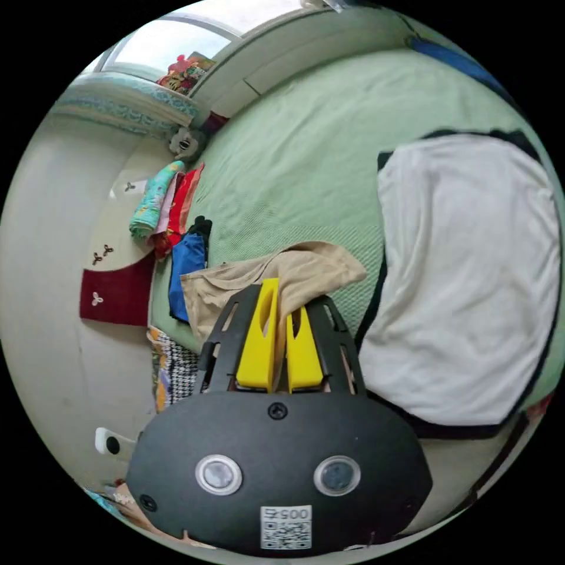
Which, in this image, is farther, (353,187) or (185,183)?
(185,183)

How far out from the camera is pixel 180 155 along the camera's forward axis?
3.174ft

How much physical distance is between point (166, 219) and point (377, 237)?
3.552 ft

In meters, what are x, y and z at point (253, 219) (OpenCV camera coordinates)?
(-0.082, -0.174, 0.414)

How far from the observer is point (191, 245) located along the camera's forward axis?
496mm

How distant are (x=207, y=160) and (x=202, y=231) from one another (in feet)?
2.72

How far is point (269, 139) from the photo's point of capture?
1.497 feet

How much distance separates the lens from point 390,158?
150 millimetres

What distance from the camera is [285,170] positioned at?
0.37 metres

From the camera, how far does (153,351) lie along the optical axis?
2.913 feet

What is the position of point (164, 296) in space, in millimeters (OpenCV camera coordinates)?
(-717, 66, 829)

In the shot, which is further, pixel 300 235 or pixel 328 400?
pixel 300 235

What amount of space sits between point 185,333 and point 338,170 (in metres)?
0.79

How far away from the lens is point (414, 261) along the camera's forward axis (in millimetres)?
127

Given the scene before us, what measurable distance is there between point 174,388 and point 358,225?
44.42 inches

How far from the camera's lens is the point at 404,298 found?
0.14 metres

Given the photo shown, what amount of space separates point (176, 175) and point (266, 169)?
859 millimetres

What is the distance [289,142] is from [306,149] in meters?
0.10

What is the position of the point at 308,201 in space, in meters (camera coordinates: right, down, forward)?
(0.048, -0.172, 0.312)

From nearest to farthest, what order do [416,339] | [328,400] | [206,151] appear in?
1. [328,400]
2. [416,339]
3. [206,151]

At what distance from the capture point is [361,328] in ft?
0.71

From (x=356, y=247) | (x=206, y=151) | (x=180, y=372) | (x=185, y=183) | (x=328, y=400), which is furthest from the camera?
(x=206, y=151)

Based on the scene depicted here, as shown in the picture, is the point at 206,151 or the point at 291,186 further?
the point at 206,151
